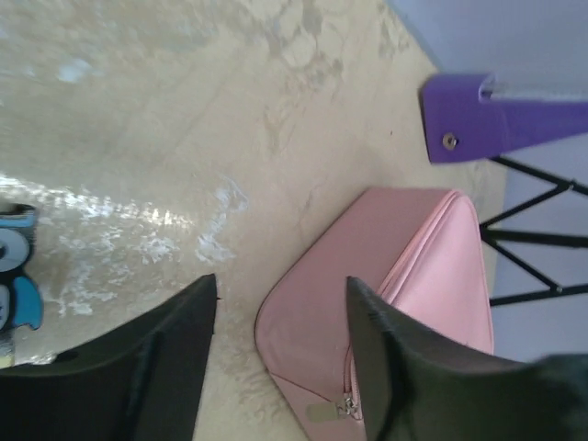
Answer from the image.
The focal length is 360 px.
Between the spot at pixel (555, 209) and the kit @ (404, 266), the one that comes first in depth is the kit @ (404, 266).
Measured from the camera, the spot at pixel (56, 349) is 173 millimetres away.
Between the spot at pixel (495, 295) and the spot at pixel (186, 349), the more distant from the lens is the spot at pixel (495, 295).
The estimated depth of the spot at pixel (268, 390) from the camera is 286 millimetres.
As the crow flies, the spot at pixel (56, 349) to the kit @ (404, 266) is 206 millimetres.
The spot at pixel (108, 356) sits 72 millimetres from the camera.
